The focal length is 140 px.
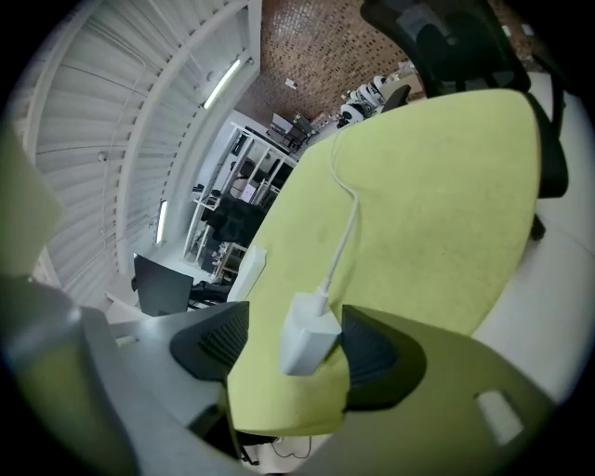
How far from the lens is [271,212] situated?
0.543 metres

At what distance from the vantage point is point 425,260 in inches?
2.77

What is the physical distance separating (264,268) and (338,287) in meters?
0.231

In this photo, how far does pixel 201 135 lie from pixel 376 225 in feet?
13.871

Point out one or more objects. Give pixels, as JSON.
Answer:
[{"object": "white charger", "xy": [309, 333]}]

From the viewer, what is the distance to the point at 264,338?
0.188 m

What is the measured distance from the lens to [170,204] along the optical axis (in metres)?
2.999

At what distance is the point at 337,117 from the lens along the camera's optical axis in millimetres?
2721

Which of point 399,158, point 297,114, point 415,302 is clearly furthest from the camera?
point 297,114

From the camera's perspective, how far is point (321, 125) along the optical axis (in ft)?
10.968

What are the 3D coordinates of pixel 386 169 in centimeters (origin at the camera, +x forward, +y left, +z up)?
(12.9, -9.8, 7.3)

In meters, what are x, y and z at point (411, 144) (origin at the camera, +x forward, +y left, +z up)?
(0.106, -0.121, 0.096)

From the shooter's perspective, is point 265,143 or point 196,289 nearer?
point 196,289

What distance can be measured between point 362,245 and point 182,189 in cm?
442.5

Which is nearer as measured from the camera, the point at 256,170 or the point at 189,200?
the point at 256,170

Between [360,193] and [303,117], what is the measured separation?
486.8 cm

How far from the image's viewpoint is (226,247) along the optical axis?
2813 mm

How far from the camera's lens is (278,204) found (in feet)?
1.602
